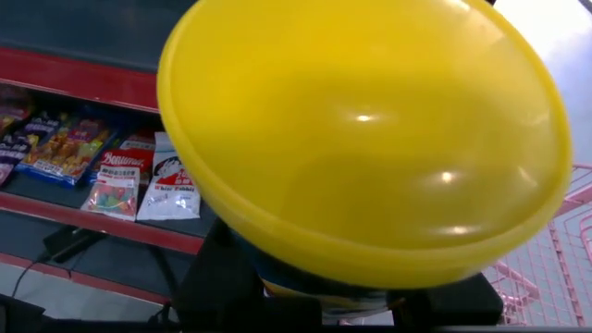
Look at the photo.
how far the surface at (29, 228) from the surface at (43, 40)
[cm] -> 99
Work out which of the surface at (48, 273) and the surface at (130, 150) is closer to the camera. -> surface at (130, 150)
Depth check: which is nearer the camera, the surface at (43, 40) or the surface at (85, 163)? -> surface at (43, 40)
